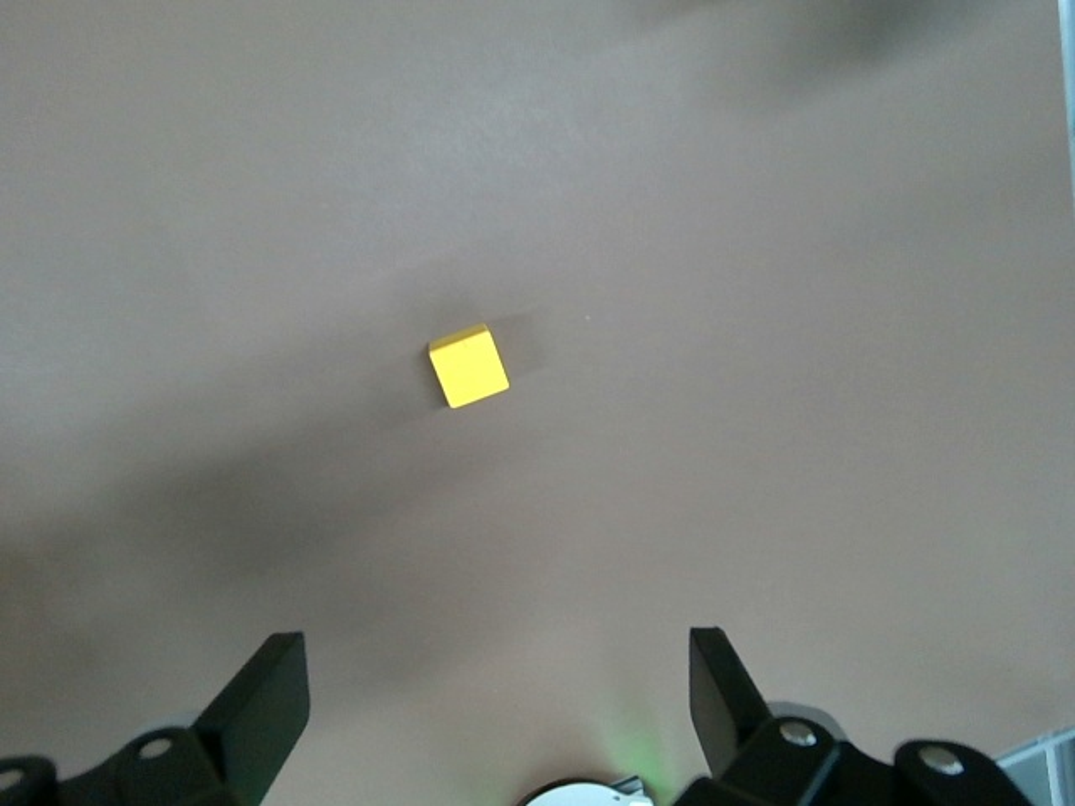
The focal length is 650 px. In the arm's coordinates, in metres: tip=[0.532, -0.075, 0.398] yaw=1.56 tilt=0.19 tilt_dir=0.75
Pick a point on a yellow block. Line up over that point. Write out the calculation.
Yellow block: pixel (464, 356)
Spot straight below the gripper: (460, 367)
Gap right in the picture ≈ 0.003 m
Gap up in the picture ≈ 0.008 m
Picture right, in the arm's axes = (cos(yaw), sin(yaw)) = (cos(1.56), sin(1.56)) = (0.011, 1.000)
Picture up, in the arm's axes = (-sin(yaw), cos(yaw)) = (-1.000, 0.011)
Move = gap right * picture right + gap up * picture up = 0.003 * (0.011, 1.000) + 0.008 * (-1.000, 0.011) = (-0.008, 0.003) m
Target = tip + move = (0.532, -0.075) + (-0.008, 0.003) = (0.524, -0.072) m
Distance to move = sqrt((-0.008)^2 + 0.003^2) = 0.009 m
Already lined up (within 0.02 m)? 0.009 < 0.02, so yes
